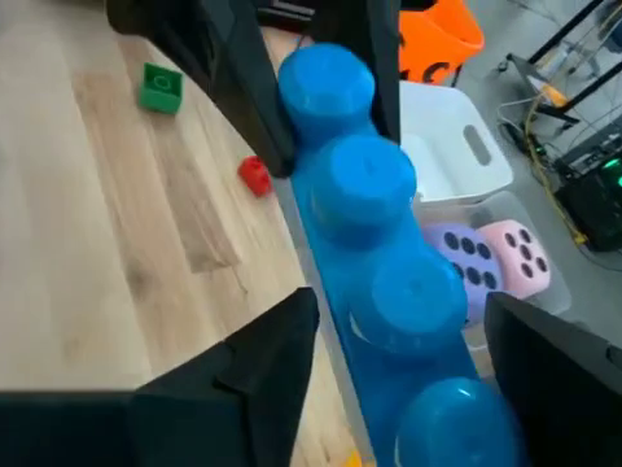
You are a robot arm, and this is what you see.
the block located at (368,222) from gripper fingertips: 1.0 in
